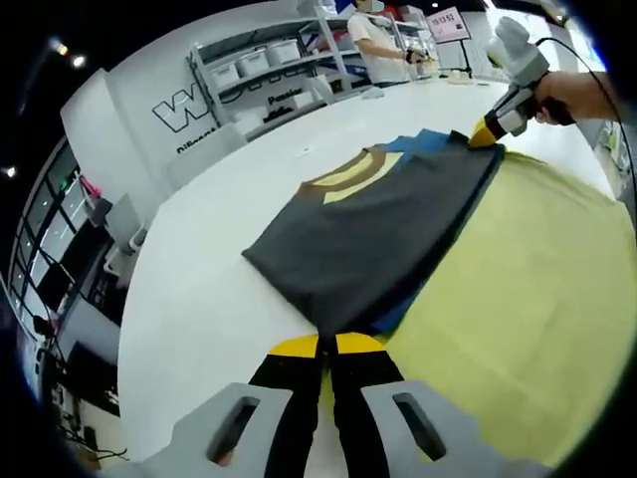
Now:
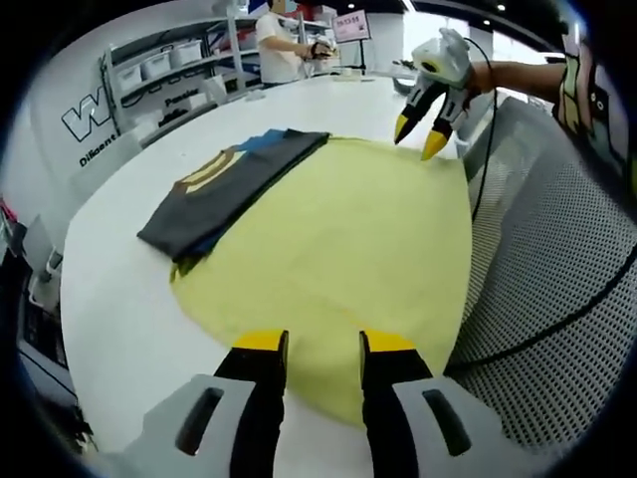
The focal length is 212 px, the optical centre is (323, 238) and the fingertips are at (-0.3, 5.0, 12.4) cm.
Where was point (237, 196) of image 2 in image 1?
[430, 224]
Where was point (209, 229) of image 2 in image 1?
[396, 277]
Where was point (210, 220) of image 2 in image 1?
[395, 259]
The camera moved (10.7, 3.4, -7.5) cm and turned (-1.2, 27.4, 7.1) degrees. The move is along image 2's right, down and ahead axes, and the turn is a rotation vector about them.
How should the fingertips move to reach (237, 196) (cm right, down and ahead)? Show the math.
Match in image 1: (430, 224)
Lens distortion: too large to triangulate
Depth by eye ~ 24.7 cm
Right of the camera ~ -10.8 cm
Down from the camera ~ -5.3 cm
From the fingertips = (right, down, depth) - fingertips = (-10.8, -5.3, 24.7) - (-0.3, 5.0, 12.4) = (-10.5, -10.3, 12.3) cm
Between the fingers? no
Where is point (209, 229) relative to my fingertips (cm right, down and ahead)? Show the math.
Match in image 1: (396, 277)
Lens distortion: too large to triangulate
Depth by eye ~ 20.3 cm
Right of the camera ~ -12.1 cm
Down from the camera ~ -1.0 cm
From the fingertips = (right, down, depth) - fingertips = (-12.1, -1.0, 20.3) - (-0.3, 5.0, 12.4) = (-11.8, -6.0, 7.9) cm
Between the fingers? no
